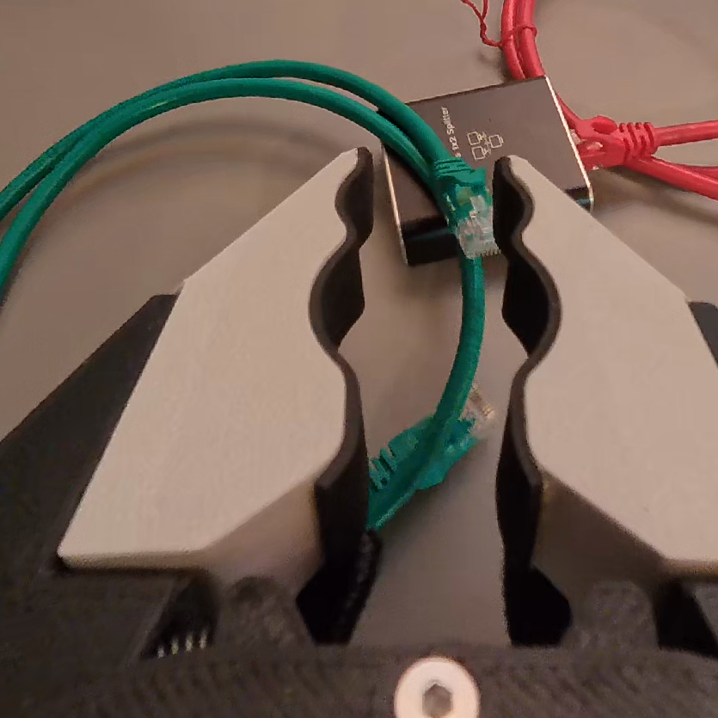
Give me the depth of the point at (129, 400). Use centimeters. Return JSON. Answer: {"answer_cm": 8.4}
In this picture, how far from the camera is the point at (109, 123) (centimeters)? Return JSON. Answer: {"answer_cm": 22.3}
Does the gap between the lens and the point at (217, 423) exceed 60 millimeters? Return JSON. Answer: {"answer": true}
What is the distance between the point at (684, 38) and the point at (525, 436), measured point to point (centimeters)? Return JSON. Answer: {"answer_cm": 23.8}
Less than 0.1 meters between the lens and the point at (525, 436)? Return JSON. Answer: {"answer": true}
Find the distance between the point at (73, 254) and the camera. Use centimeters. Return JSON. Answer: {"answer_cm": 22.7}
